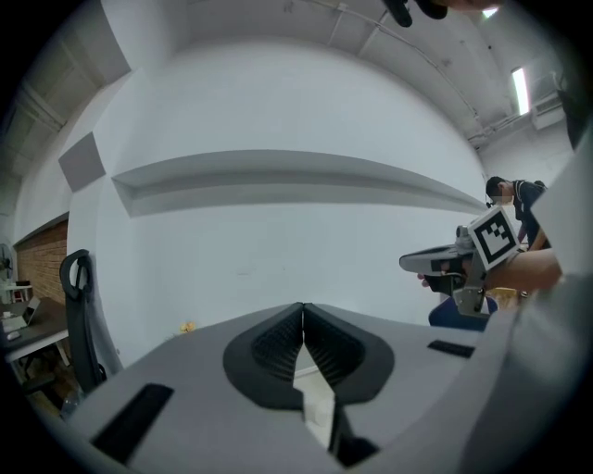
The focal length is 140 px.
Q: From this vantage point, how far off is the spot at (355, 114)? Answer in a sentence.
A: The z-distance from the camera to the spot at (355, 114) is 22.0in.
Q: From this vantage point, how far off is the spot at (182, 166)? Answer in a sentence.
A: The z-distance from the camera to the spot at (182, 166) is 16.6in.
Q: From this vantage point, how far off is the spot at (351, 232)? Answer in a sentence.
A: The z-distance from the camera to the spot at (351, 232) is 26.1in.
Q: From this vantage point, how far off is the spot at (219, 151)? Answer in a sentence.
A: The z-distance from the camera to the spot at (219, 151) is 15.8in.
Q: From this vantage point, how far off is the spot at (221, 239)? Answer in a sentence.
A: The z-distance from the camera to the spot at (221, 239) is 20.8in.
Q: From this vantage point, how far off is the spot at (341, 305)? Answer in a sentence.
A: The z-distance from the camera to the spot at (341, 305) is 24.3in.
